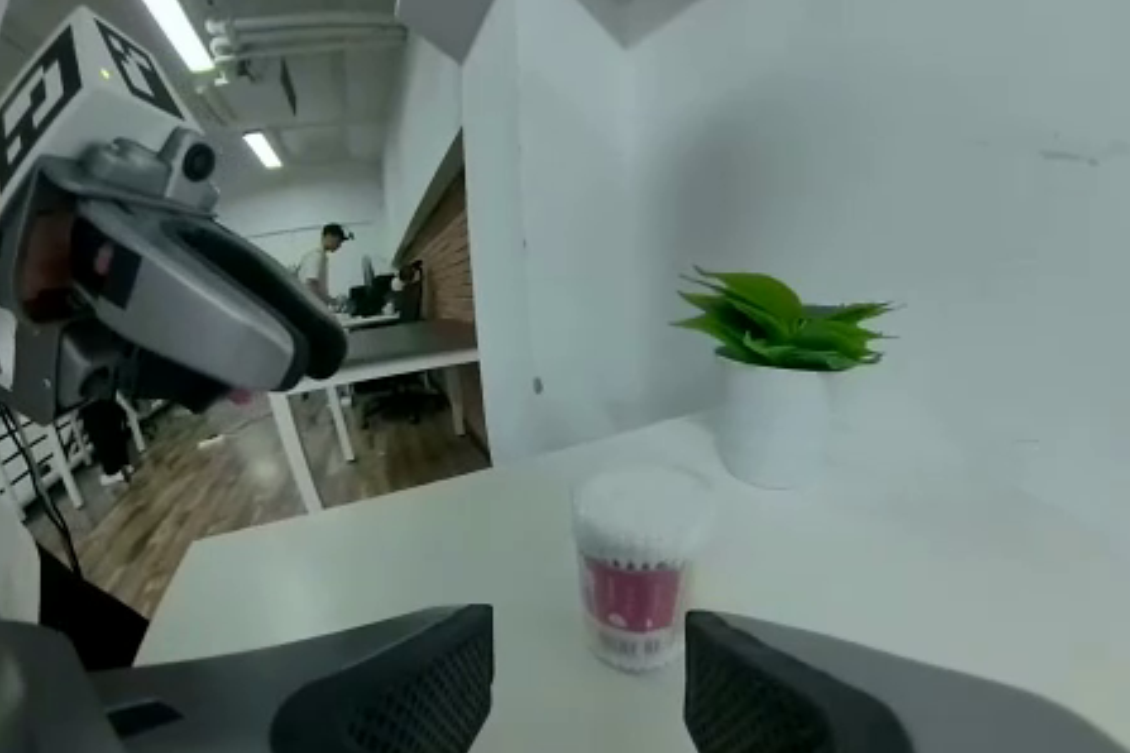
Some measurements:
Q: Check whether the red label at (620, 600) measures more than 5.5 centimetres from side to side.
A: No.
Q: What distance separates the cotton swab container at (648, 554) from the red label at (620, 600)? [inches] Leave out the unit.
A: 1.0
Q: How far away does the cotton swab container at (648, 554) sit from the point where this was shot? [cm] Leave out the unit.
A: 12.3
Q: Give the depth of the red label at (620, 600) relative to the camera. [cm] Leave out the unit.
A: 13.4
